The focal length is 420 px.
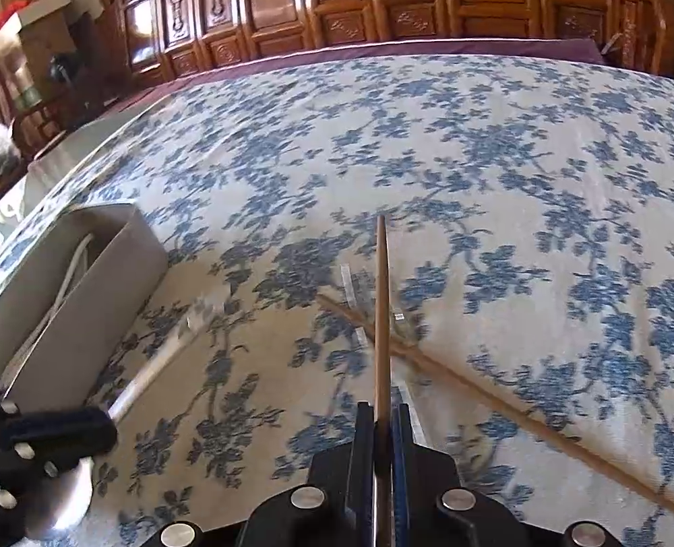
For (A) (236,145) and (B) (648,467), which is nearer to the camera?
(B) (648,467)

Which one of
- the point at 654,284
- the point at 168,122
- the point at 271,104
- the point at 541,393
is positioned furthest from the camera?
the point at 168,122

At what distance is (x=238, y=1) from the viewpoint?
1229mm

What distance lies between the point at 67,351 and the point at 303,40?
1.305 m

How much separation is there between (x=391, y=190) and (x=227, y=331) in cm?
15.3

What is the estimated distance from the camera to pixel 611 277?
0.197 m

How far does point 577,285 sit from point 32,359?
0.312 meters

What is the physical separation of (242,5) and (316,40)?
33.5 cm

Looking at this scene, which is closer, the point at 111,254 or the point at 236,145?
the point at 111,254

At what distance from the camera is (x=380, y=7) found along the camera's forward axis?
106.8cm

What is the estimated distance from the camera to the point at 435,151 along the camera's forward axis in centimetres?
33.0

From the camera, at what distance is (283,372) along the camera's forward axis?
20.8cm

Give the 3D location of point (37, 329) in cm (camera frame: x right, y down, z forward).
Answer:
(-25.9, 4.0, 28.7)

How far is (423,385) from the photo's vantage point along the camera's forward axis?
0.182 meters

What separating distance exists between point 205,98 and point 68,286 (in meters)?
0.457

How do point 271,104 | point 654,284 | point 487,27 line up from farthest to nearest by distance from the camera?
1. point 487,27
2. point 271,104
3. point 654,284

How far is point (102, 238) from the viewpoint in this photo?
330mm

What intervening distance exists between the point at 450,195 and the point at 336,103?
9.63 inches

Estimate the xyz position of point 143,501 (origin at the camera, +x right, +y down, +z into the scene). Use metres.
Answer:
(-0.101, 0.110, 0.170)

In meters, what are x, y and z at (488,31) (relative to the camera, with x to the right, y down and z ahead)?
(0.404, -0.699, 0.978)

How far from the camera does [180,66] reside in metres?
1.469

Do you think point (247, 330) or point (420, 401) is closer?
point (420, 401)

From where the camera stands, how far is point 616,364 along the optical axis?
0.161 metres
